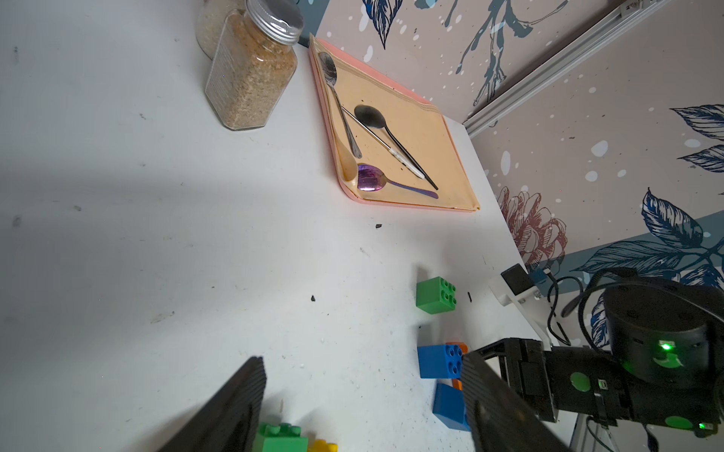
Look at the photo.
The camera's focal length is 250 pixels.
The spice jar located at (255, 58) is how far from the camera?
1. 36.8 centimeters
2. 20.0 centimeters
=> 2
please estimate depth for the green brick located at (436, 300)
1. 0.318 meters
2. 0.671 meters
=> 1
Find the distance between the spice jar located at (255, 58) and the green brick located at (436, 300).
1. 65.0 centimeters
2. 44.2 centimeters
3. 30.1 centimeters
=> 3
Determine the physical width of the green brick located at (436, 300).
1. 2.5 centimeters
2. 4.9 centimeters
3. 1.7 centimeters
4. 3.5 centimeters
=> 2
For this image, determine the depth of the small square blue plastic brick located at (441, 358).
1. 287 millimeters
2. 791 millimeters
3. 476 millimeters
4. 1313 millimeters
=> 1
